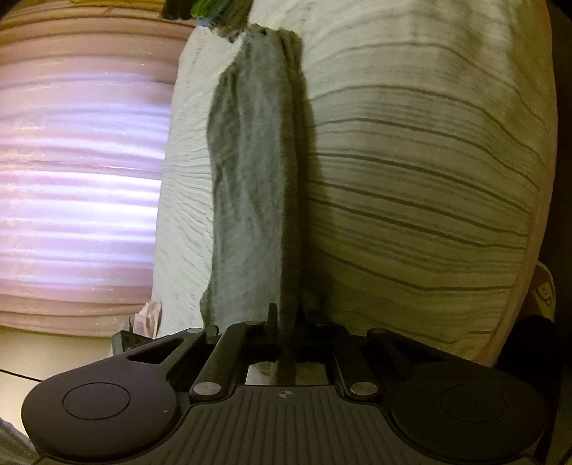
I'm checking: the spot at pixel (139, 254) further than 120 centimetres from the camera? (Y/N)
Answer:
Y
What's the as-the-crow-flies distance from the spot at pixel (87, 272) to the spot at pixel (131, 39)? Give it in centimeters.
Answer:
I'd say 181 centimetres.
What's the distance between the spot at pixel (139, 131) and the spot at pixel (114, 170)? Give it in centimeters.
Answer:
Roughly 32 centimetres.
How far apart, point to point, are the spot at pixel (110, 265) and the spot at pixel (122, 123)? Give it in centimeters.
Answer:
Approximately 104 centimetres.
